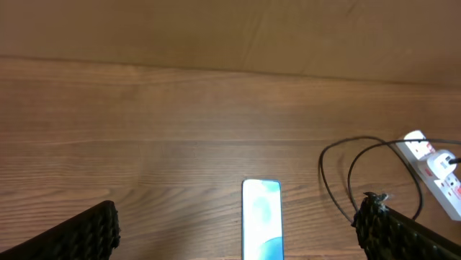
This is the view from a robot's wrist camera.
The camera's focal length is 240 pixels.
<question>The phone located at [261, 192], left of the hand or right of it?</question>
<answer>Right</answer>
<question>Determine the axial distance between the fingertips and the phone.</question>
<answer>280mm</answer>
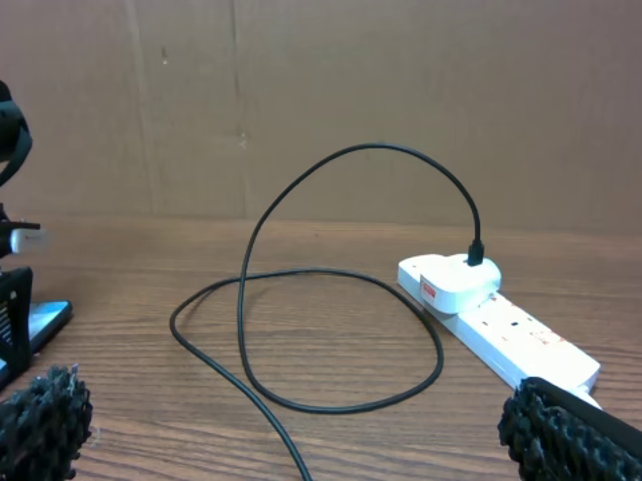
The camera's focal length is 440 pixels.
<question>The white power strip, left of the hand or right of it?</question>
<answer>Right</answer>
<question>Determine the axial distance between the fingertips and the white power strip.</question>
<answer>204mm</answer>
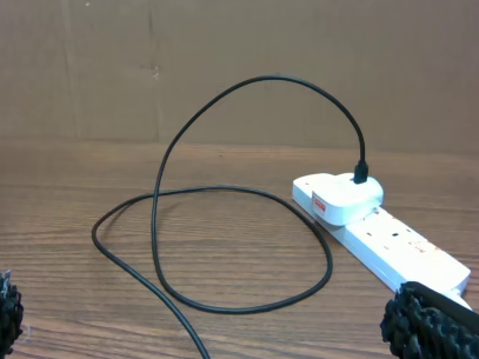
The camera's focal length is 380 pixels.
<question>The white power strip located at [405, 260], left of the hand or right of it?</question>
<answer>Right</answer>
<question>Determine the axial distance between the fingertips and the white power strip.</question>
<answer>198mm</answer>
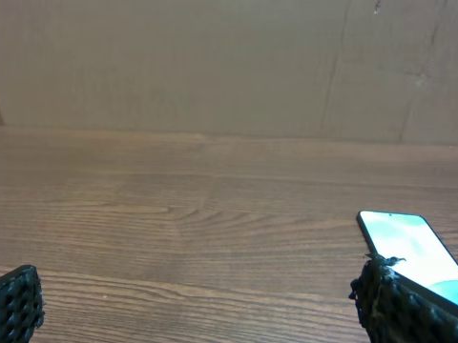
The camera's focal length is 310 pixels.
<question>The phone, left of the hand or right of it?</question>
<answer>Right</answer>
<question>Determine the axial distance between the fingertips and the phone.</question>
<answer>208mm</answer>
